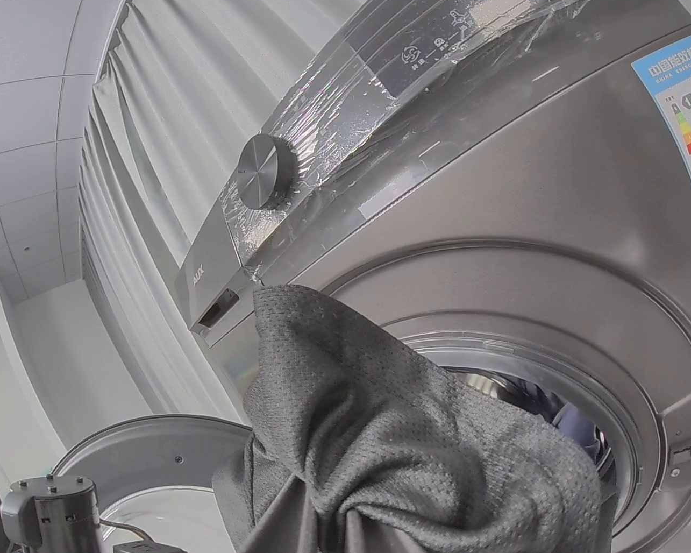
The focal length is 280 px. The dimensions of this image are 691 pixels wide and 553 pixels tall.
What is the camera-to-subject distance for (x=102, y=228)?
1.845 m

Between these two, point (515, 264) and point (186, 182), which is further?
point (186, 182)

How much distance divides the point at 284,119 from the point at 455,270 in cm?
16.7

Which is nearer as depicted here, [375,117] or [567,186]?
[567,186]

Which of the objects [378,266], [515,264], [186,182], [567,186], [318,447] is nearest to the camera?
[318,447]

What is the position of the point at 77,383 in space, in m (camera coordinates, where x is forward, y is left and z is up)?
(2.346, 3.291, -1.198)

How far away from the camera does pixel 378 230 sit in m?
0.184

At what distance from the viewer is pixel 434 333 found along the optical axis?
0.195 metres

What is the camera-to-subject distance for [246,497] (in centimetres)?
8.3

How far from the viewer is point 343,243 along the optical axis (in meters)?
0.201

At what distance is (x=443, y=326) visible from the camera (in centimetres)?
19.1

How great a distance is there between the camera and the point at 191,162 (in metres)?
1.083

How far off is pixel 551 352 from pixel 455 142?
0.139 meters

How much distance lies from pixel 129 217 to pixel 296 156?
184.4 centimetres

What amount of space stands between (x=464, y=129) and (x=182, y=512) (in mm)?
439

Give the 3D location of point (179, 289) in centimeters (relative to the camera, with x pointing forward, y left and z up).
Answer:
(37.8, 24.8, -1.3)

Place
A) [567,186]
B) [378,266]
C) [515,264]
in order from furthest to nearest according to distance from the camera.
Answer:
[378,266] → [515,264] → [567,186]

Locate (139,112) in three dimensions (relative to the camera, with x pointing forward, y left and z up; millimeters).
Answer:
(1198, 1092, 946)

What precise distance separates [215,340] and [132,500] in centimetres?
23.9

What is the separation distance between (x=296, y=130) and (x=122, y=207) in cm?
194.6

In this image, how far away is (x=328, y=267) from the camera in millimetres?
215

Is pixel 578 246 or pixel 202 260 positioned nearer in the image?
pixel 578 246

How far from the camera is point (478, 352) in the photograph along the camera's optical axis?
0.574 feet
